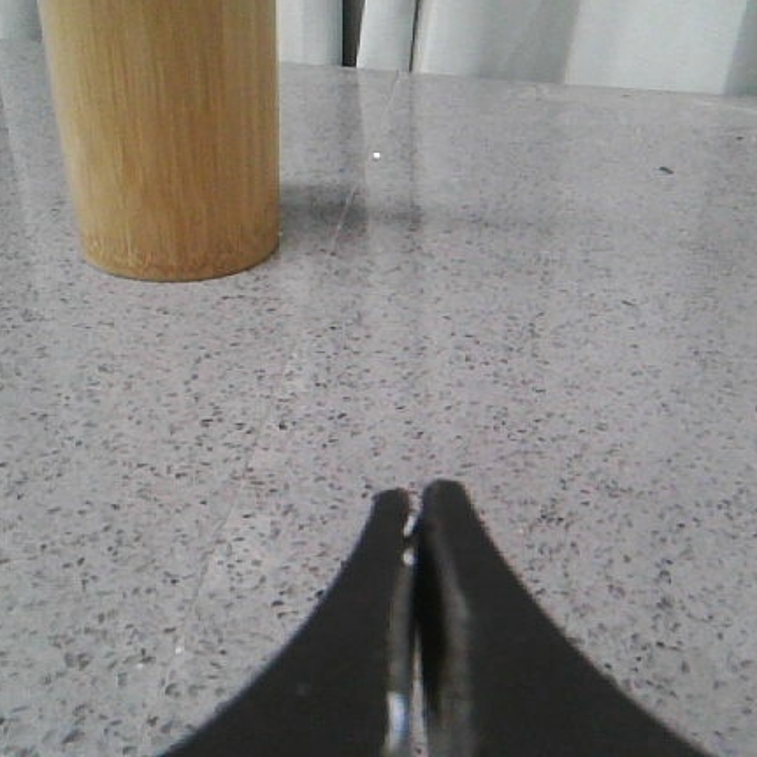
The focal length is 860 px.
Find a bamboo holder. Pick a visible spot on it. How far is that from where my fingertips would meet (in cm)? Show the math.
Where the fingertips would meet: pixel (439, 552), depth ≈ 11.7 cm
Bamboo holder: pixel (155, 0), depth ≈ 27.8 cm
Forward = object depth - fingertip depth = 27.8 - 11.7 = 16.1 cm
Right of the fingertips ≈ -8.7 cm
Down from the fingertips ≈ -13.2 cm
Straight-line distance = √(forward² + right² + down²) = √(16.1² + (-8.7)² + (-13.2)²) = 22.6 cm
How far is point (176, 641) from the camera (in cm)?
18.5
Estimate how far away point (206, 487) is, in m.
0.228
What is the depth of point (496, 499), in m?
0.231
